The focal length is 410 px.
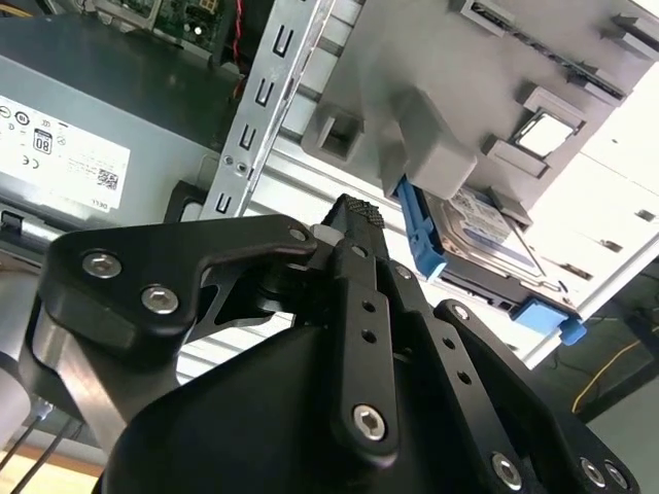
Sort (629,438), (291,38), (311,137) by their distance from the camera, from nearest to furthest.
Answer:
(291,38), (311,137), (629,438)

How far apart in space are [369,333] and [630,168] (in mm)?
394

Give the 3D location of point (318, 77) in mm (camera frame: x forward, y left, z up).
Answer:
(333, 7, 137)

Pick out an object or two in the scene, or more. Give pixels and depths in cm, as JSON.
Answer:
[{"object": "disk", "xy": [476, 220], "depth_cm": 29.6}]

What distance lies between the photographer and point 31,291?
0.432m

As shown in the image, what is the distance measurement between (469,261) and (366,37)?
7.55 inches

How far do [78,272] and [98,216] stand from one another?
0.594 ft

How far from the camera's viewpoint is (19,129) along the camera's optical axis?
0.202 meters

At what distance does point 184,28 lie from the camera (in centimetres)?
29.2

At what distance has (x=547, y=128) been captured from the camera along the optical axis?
0.328 meters

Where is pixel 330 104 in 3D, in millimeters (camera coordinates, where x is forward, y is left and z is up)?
(338, -2, 117)

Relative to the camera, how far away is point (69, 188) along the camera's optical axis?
21.8cm

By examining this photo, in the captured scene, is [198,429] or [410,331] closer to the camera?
[198,429]

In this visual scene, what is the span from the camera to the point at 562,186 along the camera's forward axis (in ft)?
1.230

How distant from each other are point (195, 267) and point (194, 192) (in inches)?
5.42

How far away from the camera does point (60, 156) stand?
20.9cm

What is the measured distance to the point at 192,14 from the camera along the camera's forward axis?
0.291 metres

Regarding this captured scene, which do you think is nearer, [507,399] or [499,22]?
[507,399]
